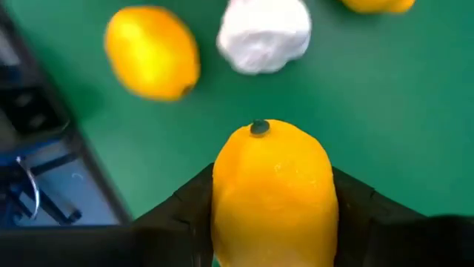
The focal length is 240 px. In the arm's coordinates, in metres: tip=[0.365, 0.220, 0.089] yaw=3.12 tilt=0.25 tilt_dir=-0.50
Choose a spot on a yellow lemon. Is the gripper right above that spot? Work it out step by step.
Yellow lemon: at (272, 182)
Going straight down, the gripper lands at: (259, 174)
Error right in the image ~ 0.008 m
Error up in the image ~ 0.013 m (measured in the arm's xy plane; from this camera angle, the point appears below the landing spot)
Image right, in the arm's axes = (cos(yaw), sin(yaw)) = (cos(3.12), sin(3.12)) = (-1.000, 0.022)
Image up, in the arm's axes = (-sin(yaw), cos(yaw)) = (-0.022, -1.000)
Move = error right * image right + error up * image up = 0.008 * (-1.000, 0.022) + 0.013 * (-0.022, -1.000) = (-0.008, -0.013) m
Goal = tip + move = (0.365, 0.220) + (-0.008, -0.013) = (0.357, 0.207) m
Length of the move = sqrt((-0.008)**2 + (-0.013)**2) = 0.015 m
Lined up (within 0.02 m)? 0.015 < 0.02, so yes
